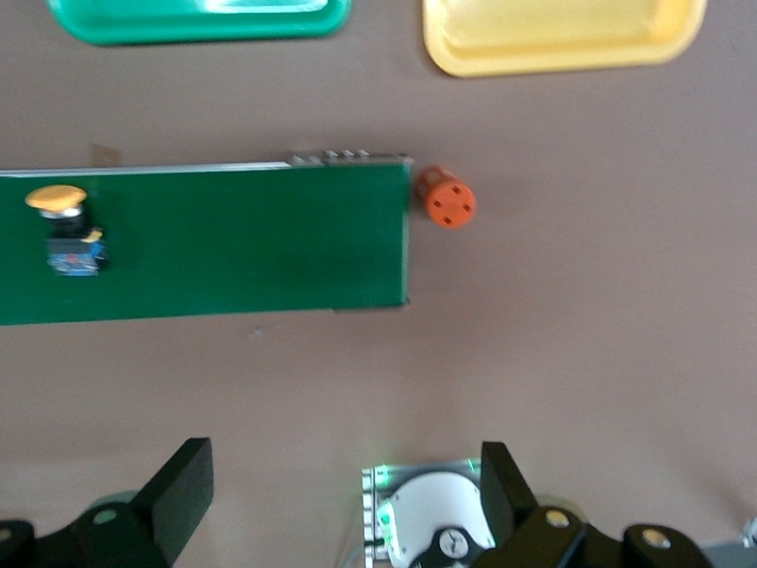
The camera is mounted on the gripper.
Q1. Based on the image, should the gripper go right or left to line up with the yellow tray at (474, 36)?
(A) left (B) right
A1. B

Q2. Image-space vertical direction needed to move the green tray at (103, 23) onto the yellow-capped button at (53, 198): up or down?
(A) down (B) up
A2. A

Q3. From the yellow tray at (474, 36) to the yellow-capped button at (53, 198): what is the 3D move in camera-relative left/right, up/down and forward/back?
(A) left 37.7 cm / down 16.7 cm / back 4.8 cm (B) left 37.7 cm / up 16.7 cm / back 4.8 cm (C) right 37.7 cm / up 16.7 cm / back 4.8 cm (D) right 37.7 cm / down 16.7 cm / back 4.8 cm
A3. A

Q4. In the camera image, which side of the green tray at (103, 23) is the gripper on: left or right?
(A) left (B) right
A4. B

